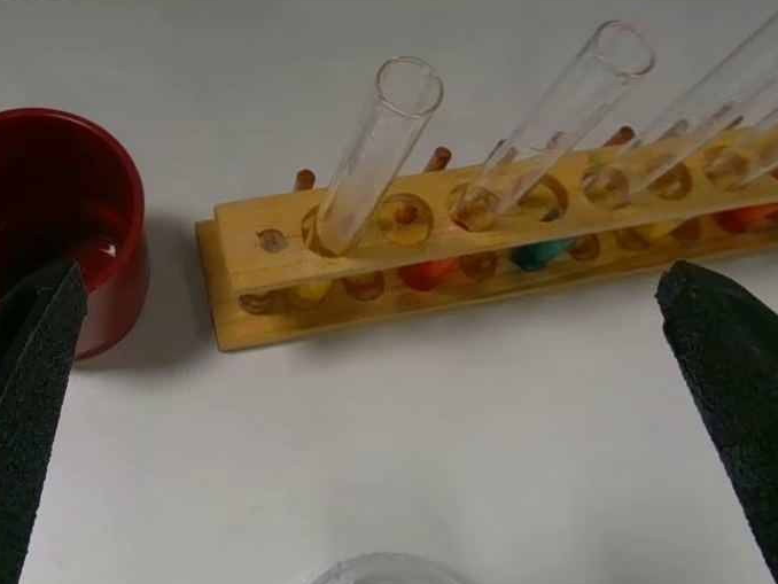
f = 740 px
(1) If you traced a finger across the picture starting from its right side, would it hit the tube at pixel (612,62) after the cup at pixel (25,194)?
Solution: no
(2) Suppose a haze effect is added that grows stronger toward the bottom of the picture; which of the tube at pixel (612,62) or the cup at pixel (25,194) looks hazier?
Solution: the cup
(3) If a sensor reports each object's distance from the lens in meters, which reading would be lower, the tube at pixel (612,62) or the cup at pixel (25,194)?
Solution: the tube
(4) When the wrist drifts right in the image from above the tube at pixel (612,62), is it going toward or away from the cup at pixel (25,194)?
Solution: away from
